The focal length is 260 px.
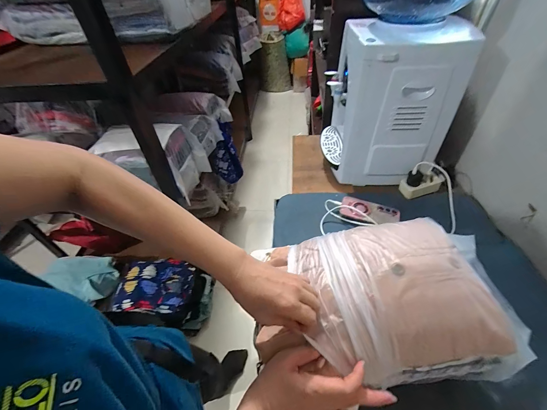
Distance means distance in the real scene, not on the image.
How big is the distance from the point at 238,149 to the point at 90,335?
2.182 metres

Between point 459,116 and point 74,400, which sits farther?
point 459,116

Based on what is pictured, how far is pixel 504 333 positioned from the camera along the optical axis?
347 mm

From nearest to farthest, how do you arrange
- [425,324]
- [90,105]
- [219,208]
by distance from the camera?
1. [425,324]
2. [90,105]
3. [219,208]

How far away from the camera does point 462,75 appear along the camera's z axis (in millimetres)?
622

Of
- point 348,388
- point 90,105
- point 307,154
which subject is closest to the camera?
point 348,388

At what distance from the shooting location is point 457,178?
2.837 ft

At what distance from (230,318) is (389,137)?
1.147 metres

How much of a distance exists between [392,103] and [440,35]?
7.07 inches

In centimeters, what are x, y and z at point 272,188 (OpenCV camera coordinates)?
(-1.6, -16.6, 251.0)

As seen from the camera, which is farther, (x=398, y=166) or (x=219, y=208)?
(x=219, y=208)

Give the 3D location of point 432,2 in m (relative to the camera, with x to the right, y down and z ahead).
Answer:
(0.345, -0.440, 0.562)

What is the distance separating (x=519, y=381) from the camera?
0.428m

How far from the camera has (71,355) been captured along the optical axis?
18.0 cm

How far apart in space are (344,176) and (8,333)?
818 mm

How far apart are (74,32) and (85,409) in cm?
148.2

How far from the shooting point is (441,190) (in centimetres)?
80.3

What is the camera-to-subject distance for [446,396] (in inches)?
17.12

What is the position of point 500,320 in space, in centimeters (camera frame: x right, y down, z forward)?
(30.8, 15.7, 35.1)

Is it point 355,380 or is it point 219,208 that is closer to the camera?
point 355,380

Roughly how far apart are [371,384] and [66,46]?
5.120 feet

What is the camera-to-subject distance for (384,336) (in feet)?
1.117

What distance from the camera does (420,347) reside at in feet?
1.115
